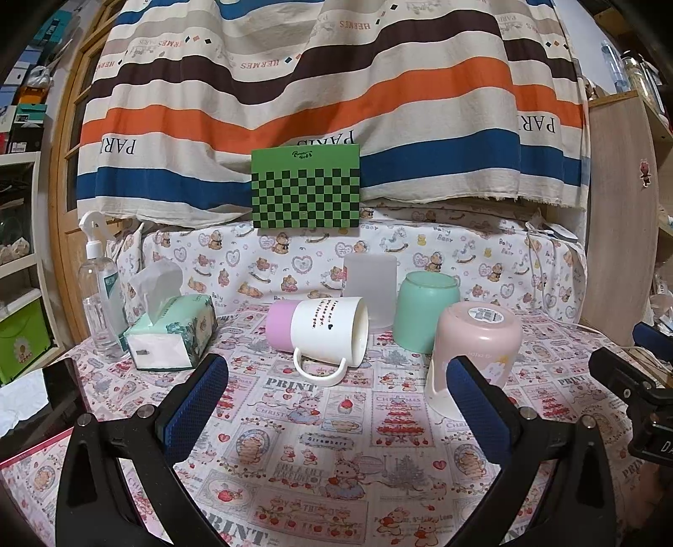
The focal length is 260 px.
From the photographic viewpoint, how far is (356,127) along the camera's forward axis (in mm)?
431

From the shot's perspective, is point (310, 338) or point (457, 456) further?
point (310, 338)

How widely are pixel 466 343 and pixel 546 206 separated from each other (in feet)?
1.851

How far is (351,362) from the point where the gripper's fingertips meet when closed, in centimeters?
13.8

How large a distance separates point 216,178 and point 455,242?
452mm

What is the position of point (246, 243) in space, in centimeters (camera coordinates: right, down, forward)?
(-15.6, -6.6, 43.3)

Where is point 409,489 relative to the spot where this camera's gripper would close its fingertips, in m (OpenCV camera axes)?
(0.052, 0.111, 0.001)

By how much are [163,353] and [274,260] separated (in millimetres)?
248

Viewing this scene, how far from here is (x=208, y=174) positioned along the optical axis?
0.420 m

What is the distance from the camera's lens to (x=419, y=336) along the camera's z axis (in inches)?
12.12

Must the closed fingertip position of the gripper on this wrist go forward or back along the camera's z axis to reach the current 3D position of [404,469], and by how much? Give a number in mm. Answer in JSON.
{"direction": "forward", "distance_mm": 20}

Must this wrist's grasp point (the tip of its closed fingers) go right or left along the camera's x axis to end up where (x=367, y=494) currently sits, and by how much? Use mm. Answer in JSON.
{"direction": "right", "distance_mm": 23}

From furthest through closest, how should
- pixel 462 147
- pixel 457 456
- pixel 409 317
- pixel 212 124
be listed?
pixel 212 124, pixel 462 147, pixel 409 317, pixel 457 456

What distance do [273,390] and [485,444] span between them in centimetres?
22.0

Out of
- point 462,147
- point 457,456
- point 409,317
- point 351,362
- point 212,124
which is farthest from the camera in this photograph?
point 212,124

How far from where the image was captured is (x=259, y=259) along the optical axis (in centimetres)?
44.1

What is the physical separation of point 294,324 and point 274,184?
231mm

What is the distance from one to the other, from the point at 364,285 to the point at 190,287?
361 mm

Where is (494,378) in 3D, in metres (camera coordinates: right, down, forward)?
(0.132, 0.081, 0.173)

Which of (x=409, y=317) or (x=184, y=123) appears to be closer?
(x=409, y=317)

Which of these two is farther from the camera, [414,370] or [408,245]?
[408,245]

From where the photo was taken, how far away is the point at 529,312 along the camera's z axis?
408mm

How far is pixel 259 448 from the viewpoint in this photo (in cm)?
17.0

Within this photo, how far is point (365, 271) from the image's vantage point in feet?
1.170

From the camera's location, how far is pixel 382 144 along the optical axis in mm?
432

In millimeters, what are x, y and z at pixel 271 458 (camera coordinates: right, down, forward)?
(-49, 137, 161)

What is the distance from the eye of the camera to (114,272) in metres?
0.444
